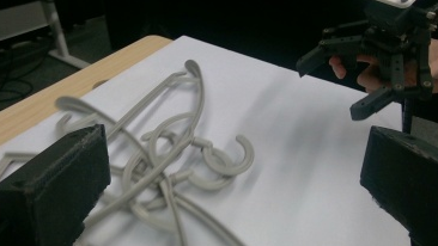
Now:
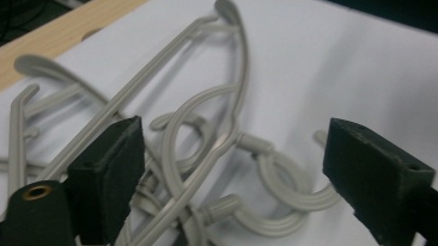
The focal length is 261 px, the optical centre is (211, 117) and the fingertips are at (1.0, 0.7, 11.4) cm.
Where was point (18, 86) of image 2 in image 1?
[57, 115]
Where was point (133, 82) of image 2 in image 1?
[132, 111]
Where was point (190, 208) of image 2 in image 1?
[164, 174]
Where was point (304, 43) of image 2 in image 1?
[244, 88]
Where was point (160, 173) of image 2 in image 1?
[148, 161]
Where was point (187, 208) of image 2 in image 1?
[161, 174]
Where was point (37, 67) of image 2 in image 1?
[69, 104]
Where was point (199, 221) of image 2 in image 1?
[169, 182]
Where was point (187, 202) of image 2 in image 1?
[161, 171]
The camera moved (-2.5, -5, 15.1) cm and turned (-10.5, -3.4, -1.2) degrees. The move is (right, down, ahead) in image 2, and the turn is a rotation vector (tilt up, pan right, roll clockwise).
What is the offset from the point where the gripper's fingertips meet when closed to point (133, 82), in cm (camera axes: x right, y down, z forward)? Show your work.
Same point in image 1: (132, 111)
Lens distortion: small, but there's too little parallax to triangulate reliably
Depth ≈ 23.5 cm
Right of the camera = (x − centre x) × depth ÷ focal length = (133 − 211) × 23.5 ÷ 261 = -7.0 cm
Down from the camera = (y − centre y) × depth ÷ focal length = (82 − 117) × 23.5 ÷ 261 = -3.2 cm
Offset = (right, down, depth) − fingertips = (-7.0, -3.2, 23.5) − (1.0, 0.7, 11.4) = (-8.0, -3.9, 12.1) cm
Would closing now pinch that exact spot? no
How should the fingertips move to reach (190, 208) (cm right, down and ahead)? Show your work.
Same point in image 1: (164, 174)
Lens distortion: small
With the camera's turn undone = (164, 174) rotated by (10.5, 3.4, 1.2) degrees = (180, 124)
Parallax in y = 124 − 208 = -84 px
Pixels from centre = 124 − 117 = 7 px
Depth = (focal length × move down − pixels from centre × move ahead) ÷ parallax = (261 × (-5) − 7 × 15.1) ÷ (-84) = (-1305 − 105.7) ÷ (-84) = -1410.7 ÷ (-84) = 16.8 cm
Right of the camera = (x − centre x) × depth ÷ focal length = (190 − 211) × 16.8 ÷ 261 = -1.4 cm
Down from the camera = (y − centre y) × depth ÷ focal length = (208 − 117) × 16.8 ÷ 261 = 5.9 cm
Offset = (right, down, depth) − fingertips = (-1.4, 5.9, 16.8) − (1.0, 0.7, 11.4) = (-2.4, 5.2, 5.4) cm
Would closing now pinch that exact spot? no
